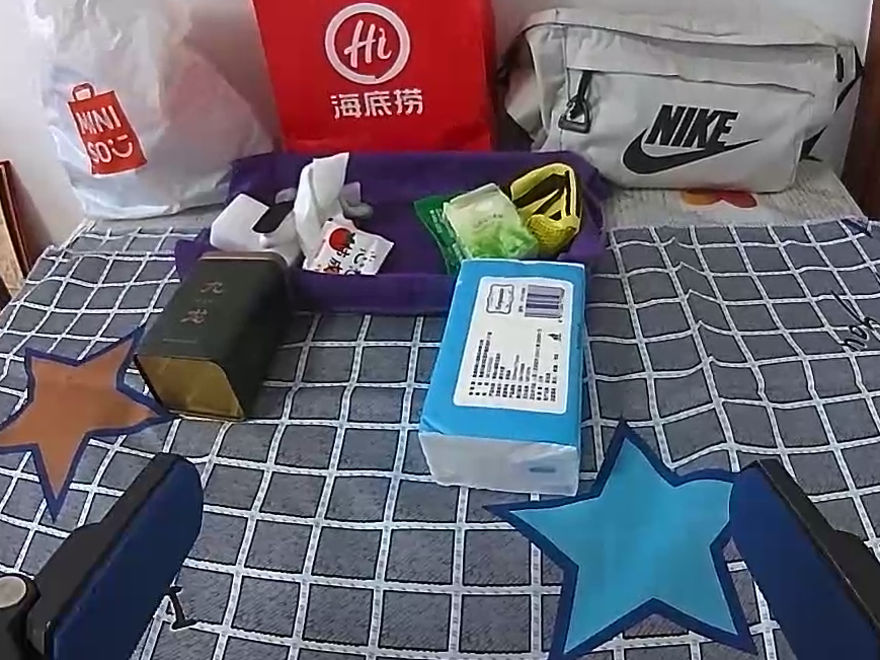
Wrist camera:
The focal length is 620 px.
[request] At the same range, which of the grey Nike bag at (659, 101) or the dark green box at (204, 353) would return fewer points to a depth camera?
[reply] the dark green box
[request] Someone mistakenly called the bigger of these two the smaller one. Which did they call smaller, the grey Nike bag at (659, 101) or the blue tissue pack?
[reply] the grey Nike bag
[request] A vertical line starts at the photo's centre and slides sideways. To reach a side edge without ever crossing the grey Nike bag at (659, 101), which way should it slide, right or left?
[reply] left
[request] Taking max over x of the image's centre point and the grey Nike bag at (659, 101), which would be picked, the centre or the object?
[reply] the object
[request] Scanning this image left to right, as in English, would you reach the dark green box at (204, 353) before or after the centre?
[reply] before
